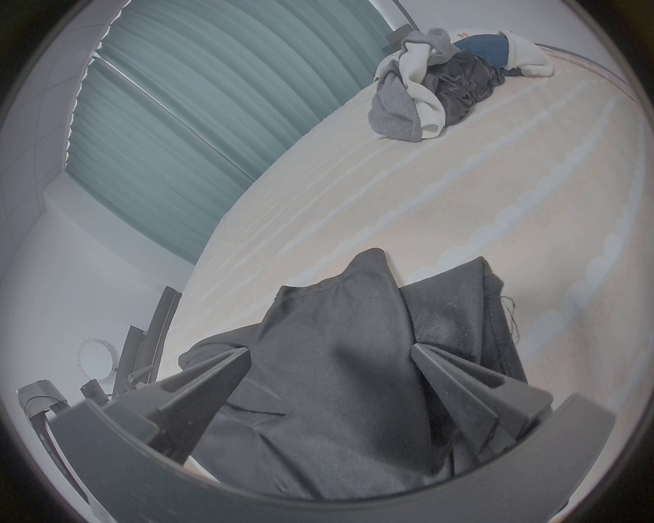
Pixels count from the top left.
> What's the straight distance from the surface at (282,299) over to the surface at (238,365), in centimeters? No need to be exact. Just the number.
13
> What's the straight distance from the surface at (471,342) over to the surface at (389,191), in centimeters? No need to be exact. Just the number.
18
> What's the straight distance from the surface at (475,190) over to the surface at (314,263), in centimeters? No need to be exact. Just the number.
19
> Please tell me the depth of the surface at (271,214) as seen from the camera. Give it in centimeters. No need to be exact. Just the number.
44
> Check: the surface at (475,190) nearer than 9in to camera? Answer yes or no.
Yes.
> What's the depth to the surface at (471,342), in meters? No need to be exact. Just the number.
0.08
